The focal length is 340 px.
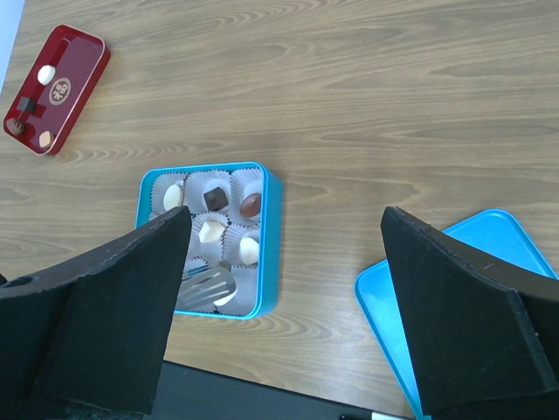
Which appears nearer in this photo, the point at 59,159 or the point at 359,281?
the point at 359,281

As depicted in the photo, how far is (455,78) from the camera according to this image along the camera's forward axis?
1.332ft

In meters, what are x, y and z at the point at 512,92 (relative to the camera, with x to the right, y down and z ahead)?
(0.259, -0.136, 0.382)

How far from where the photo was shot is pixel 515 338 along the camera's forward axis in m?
0.066

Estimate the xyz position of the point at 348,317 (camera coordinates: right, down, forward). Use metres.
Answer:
(0.076, 0.121, 0.396)

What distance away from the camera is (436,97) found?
0.409m

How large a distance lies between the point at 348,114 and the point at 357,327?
0.868ft

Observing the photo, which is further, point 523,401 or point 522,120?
point 522,120

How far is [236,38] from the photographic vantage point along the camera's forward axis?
53.0 cm

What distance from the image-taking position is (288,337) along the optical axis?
415 mm

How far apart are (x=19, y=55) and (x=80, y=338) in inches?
35.17

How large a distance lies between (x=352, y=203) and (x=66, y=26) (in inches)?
25.58

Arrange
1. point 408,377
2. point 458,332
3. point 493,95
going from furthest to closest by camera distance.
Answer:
point 493,95 > point 408,377 > point 458,332

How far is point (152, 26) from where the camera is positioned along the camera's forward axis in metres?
0.599

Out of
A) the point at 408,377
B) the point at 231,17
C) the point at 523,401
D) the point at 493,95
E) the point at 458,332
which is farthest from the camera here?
the point at 231,17

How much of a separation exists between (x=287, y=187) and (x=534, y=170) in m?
0.279

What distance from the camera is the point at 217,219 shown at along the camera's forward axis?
0.448 m

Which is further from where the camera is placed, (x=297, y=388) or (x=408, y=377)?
(x=297, y=388)

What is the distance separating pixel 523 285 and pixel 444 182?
348 millimetres

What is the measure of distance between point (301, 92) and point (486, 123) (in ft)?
0.766

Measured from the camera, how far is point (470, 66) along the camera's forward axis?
1.322 ft

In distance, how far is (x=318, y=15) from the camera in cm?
48.8

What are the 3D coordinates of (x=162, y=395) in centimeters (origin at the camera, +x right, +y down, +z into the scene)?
(-16.1, 24.3, 45.2)
